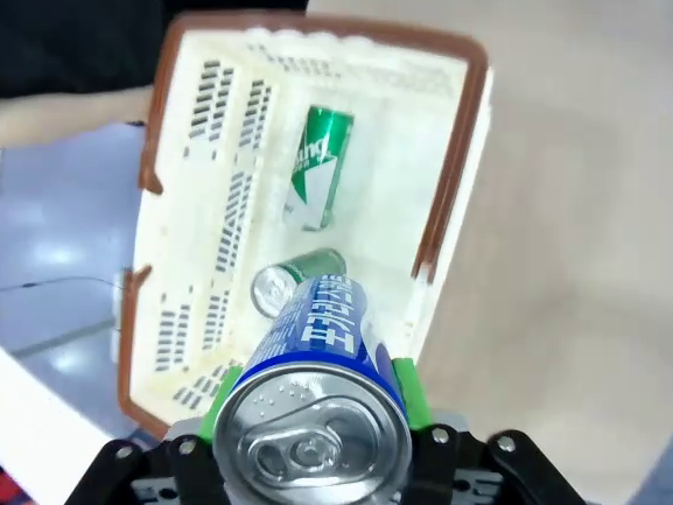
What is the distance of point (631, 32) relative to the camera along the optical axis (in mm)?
341

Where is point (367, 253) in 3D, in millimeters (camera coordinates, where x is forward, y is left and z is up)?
(480, -36, -1)

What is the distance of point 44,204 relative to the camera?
2.024 m

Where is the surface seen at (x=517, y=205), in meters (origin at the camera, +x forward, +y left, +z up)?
(0.418, -0.191, 0.050)

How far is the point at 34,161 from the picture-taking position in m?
2.030

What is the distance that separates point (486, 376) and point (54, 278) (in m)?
2.413

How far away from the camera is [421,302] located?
266 mm

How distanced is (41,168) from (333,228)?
2328 mm

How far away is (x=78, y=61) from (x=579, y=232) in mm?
690

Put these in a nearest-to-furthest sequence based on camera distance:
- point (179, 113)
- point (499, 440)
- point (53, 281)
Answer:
point (499, 440) < point (179, 113) < point (53, 281)

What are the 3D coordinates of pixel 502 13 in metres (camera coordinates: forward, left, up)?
(0.392, -0.184, 0.265)

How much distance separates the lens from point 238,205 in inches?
18.79

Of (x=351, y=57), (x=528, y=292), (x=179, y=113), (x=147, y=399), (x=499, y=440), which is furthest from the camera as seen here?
(x=528, y=292)

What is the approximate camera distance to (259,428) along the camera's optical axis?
0.326ft

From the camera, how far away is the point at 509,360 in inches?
17.25

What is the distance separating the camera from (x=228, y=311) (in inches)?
20.89

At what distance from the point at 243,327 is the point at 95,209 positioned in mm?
1722

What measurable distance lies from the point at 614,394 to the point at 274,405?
1.532 feet

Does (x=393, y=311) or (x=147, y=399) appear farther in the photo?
(x=393, y=311)

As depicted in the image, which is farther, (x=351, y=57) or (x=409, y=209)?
(x=409, y=209)

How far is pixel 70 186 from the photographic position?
6.283 ft

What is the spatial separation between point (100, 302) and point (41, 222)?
0.694 meters

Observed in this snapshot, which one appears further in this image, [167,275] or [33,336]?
[33,336]
